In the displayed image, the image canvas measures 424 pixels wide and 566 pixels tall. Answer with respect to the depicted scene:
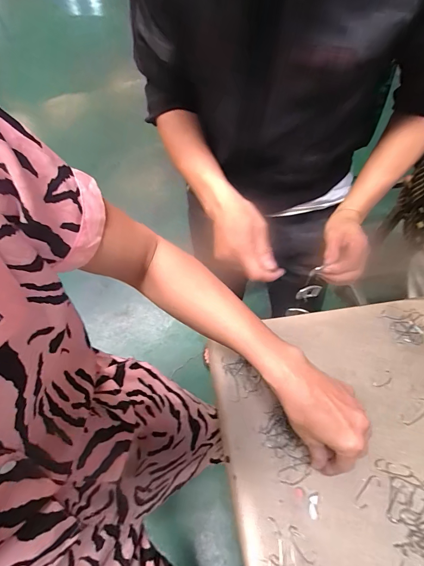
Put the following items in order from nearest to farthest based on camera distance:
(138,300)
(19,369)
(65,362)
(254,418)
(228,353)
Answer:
1. (19,369)
2. (65,362)
3. (254,418)
4. (228,353)
5. (138,300)

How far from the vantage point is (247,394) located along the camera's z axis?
1.369 ft

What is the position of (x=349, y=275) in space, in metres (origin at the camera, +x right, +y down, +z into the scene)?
(0.186, -0.010, 0.424)

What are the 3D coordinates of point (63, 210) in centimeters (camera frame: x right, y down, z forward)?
(-11.1, -5.4, 24.0)

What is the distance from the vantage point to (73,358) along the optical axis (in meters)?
0.35

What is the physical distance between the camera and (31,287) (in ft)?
0.80

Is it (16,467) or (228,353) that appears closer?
(16,467)

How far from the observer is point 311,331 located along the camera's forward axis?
47.0 cm

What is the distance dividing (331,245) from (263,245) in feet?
0.44

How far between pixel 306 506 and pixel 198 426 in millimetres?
238

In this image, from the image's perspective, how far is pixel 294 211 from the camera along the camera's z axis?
546 millimetres

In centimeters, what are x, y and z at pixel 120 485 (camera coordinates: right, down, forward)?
(-11.9, 26.6, 41.3)

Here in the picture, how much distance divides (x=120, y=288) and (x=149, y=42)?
1060 millimetres

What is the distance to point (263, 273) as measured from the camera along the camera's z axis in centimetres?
38.0

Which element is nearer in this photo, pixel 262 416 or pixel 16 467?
pixel 16 467

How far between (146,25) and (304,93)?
0.22 m

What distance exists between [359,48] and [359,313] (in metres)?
0.34

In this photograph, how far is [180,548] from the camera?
37.66 inches

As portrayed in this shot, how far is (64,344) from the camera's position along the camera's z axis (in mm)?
346

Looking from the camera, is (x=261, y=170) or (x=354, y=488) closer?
(x=354, y=488)

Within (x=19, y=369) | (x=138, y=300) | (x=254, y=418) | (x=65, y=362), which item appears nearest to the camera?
(x=19, y=369)

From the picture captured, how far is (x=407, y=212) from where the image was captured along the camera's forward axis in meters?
0.82
